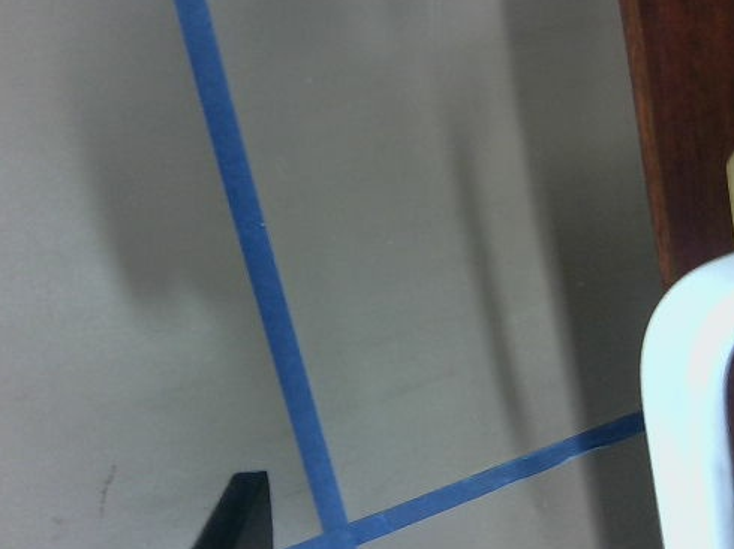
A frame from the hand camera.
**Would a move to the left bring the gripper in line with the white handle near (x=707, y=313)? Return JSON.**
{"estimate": false}

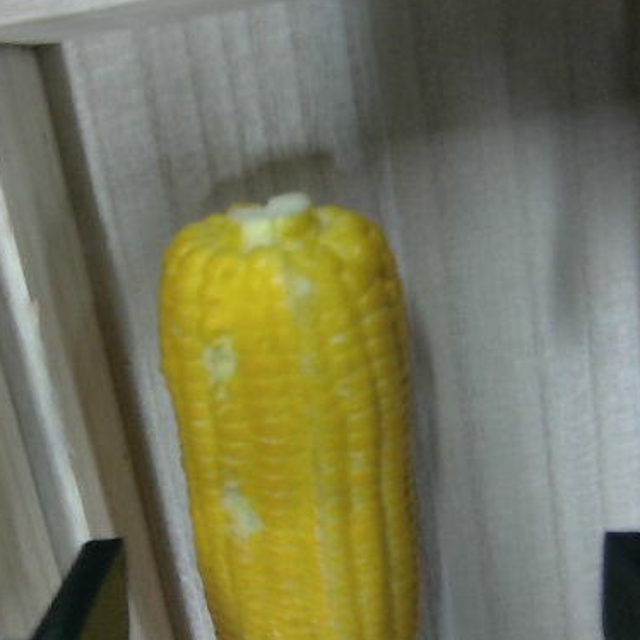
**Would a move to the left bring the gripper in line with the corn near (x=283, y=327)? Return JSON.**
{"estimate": true}

